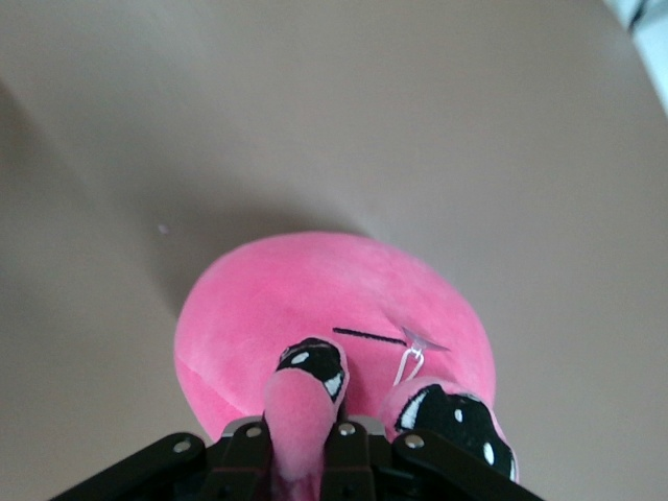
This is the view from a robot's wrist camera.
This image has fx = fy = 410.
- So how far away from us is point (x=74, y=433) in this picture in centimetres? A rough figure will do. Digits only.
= 34
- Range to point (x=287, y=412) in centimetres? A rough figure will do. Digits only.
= 11
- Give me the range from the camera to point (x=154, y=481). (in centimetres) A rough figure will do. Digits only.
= 10
